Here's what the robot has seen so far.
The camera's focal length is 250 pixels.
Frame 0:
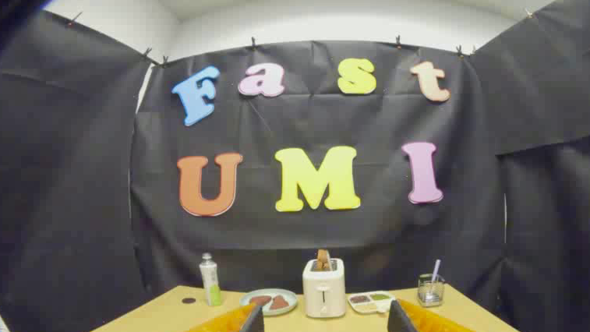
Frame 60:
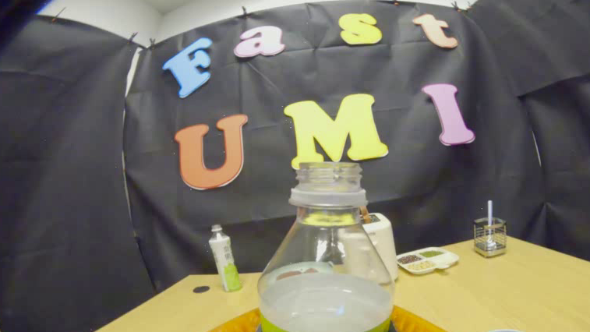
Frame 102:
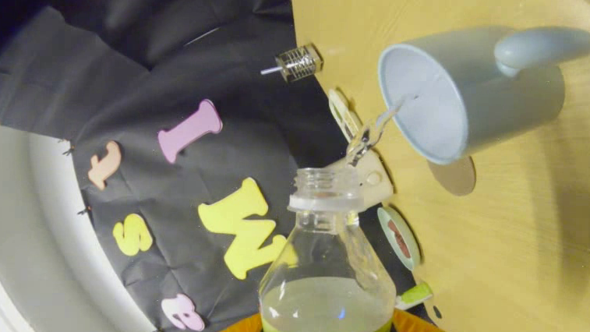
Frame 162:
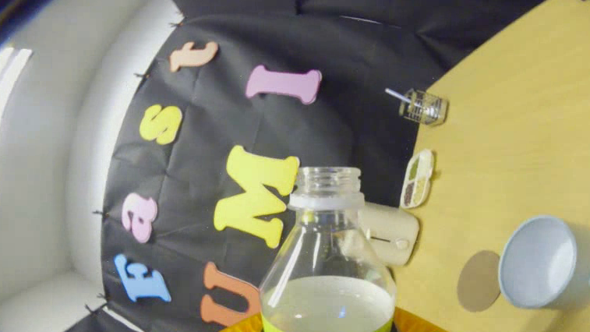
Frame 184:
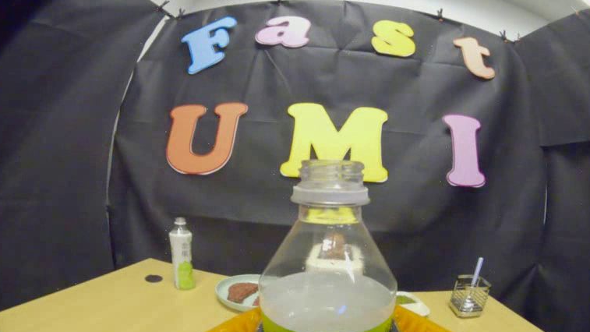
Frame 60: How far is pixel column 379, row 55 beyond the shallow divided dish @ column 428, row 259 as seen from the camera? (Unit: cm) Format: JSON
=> {"estimate_cm": 38.1}
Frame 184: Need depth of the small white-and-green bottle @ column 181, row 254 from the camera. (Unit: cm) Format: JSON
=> {"estimate_cm": 57.4}
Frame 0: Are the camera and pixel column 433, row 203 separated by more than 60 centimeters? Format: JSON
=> {"estimate": true}
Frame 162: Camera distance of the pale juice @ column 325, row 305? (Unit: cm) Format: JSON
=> {"estimate_cm": 8.3}
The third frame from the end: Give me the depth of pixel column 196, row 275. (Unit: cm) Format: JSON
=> {"estimate_cm": 89.6}
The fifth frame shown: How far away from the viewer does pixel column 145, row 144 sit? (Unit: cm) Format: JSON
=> {"estimate_cm": 87.7}
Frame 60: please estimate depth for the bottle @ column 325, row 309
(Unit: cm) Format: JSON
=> {"estimate_cm": 8.1}
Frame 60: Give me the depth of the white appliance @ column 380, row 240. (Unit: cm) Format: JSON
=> {"estimate_cm": 52.2}
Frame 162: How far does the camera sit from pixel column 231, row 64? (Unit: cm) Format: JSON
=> {"estimate_cm": 91.8}
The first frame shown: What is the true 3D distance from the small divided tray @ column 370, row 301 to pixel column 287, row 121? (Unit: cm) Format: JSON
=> {"estimate_cm": 91.9}
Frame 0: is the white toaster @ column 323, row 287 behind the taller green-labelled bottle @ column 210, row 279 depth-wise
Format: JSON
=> {"estimate": false}
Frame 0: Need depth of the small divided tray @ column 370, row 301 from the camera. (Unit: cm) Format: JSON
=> {"estimate_cm": 69.0}
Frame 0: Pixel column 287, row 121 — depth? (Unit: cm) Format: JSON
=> {"estimate_cm": 114.0}
